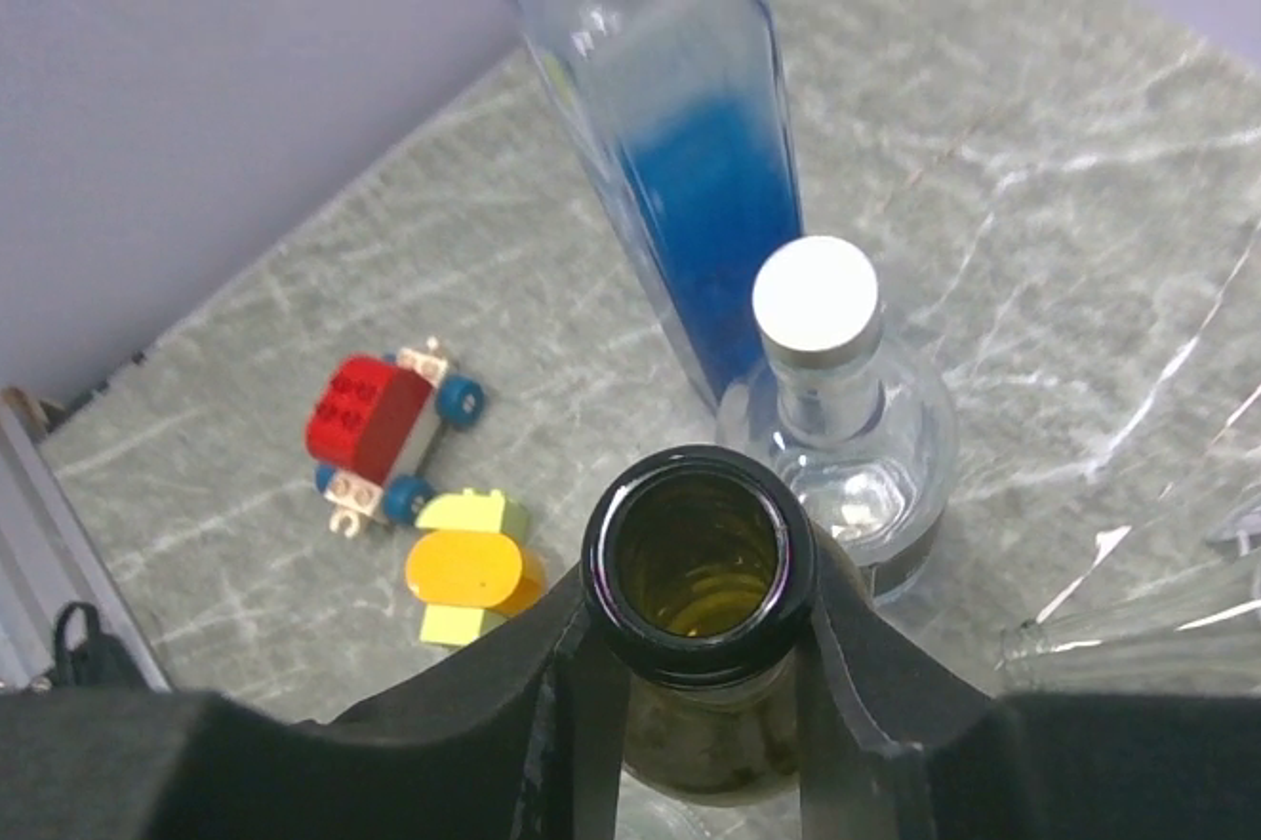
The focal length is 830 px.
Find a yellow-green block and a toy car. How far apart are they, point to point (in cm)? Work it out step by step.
Yellow-green block: at (480, 513), depth ≈ 43.2 cm
Toy car: at (397, 395), depth ≈ 43.8 cm
Gap across the image ≈ 7.8 cm
Depth gap = 43.8 − 43.2 = 0.6 cm
Straight-line distance = √(gap across the image² + depth gap²) = √(7.8² + 0.6²) = 7.8 cm
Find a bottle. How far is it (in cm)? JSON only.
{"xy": [835, 414], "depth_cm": 25.1}
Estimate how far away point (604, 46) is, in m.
0.209
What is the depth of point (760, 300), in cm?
21.5
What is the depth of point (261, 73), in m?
0.509
